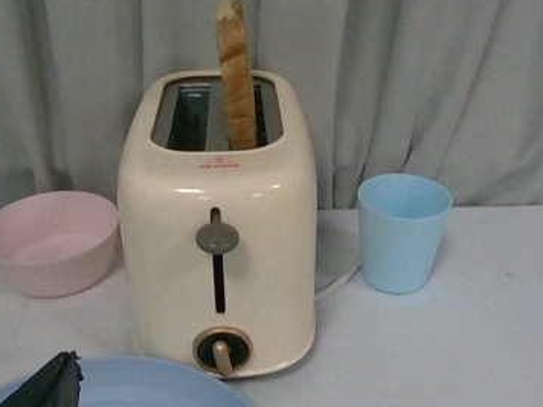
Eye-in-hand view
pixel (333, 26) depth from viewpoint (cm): 50.8
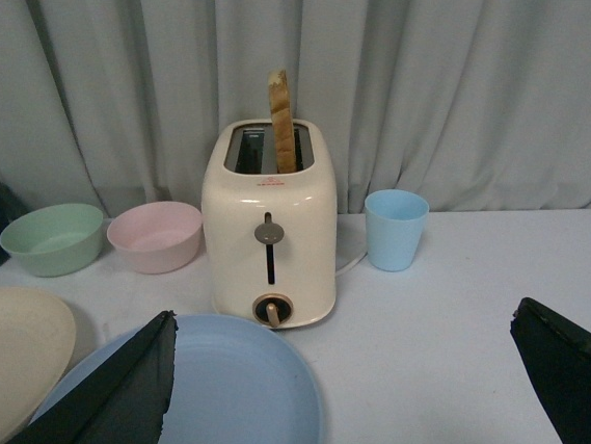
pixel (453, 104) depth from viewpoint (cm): 53.5
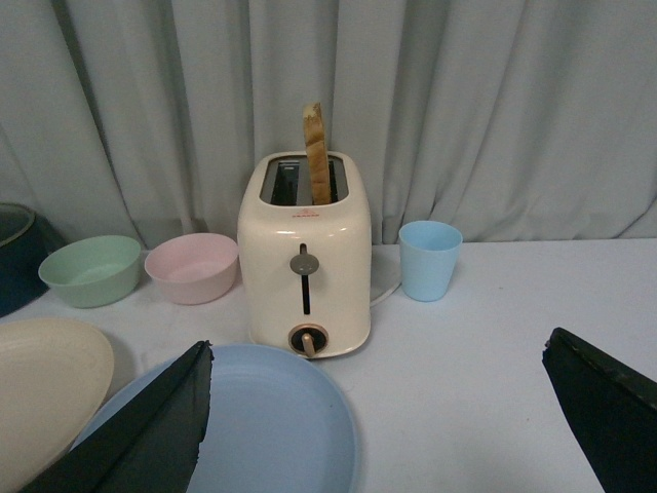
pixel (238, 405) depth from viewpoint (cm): 38.7
